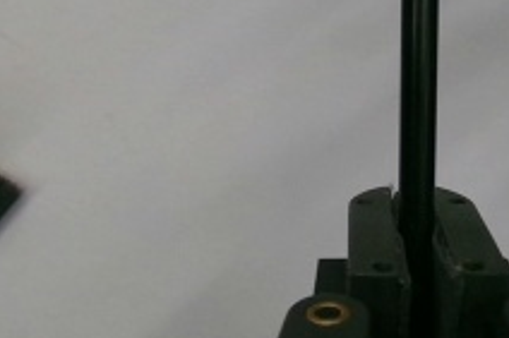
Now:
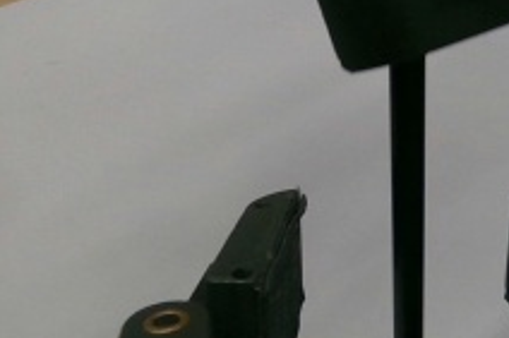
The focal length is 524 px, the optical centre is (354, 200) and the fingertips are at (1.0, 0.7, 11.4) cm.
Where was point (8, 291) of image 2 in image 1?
[56, 188]
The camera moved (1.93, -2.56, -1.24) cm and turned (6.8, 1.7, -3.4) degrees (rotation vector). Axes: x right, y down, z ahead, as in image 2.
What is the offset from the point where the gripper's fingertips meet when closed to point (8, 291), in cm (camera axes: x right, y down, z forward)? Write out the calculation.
Match in image 1: (56, 188)
Lens distortion: small
Corrected for the turn = (56, 188) rotated by (-6.8, -1.7, 3.4) degrees = (34, 232)
Parallax in y = 232 − 291 = -59 px
Pixels from centre = 232 − 200 = 32 px
Depth = (focal length × move down − pixels from centre × move ahead) / parallax = (524 × (-2.56) − 32 × (-1.24)) / (-59) = (-1341.44 − (-39.68)) / (-59) = -1301.76 / (-59) = 22.1 cm
Right of the camera ≈ -14.8 cm
Down from the camera ≈ 3.9 cm
From the fingertips = (right, down, depth) − fingertips = (-14.8, 3.9, 22.1) − (1.0, 0.7, 11.4) = (-15.8, 3.2, 10.7) cm
Would closing now pinch that exact spot? no
